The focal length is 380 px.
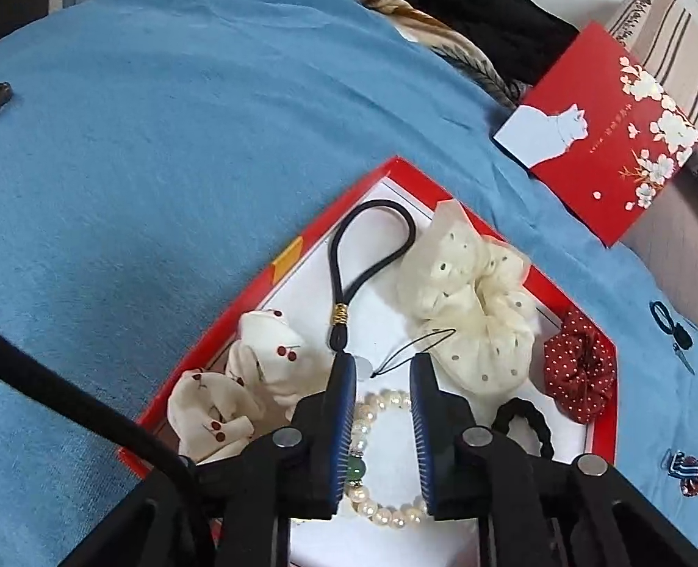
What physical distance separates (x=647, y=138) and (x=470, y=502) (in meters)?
0.53

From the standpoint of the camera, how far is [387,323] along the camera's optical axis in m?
0.22

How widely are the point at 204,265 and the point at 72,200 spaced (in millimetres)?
97

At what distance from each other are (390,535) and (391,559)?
13 millimetres

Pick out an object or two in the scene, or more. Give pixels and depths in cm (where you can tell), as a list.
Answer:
- red tray [291,250]: 18.8 cm
- pearl bracelet [383,461]

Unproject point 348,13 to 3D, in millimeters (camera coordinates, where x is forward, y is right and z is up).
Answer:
(442, -10, 390)

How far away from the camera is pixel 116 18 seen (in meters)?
0.28

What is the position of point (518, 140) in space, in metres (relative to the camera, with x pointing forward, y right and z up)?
(0.427, 0.218, 0.186)

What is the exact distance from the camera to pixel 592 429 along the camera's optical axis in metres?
0.23

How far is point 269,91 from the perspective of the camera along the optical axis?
0.30 m

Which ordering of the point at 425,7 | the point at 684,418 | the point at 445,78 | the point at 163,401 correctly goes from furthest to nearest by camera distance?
the point at 425,7 → the point at 445,78 → the point at 684,418 → the point at 163,401

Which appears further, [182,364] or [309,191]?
[309,191]

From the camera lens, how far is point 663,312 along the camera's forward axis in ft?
1.36

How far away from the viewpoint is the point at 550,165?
1.390 feet

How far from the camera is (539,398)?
0.768 ft

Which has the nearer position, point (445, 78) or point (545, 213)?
point (545, 213)

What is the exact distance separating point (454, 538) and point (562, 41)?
30.71 inches

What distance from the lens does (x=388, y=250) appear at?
0.25 metres
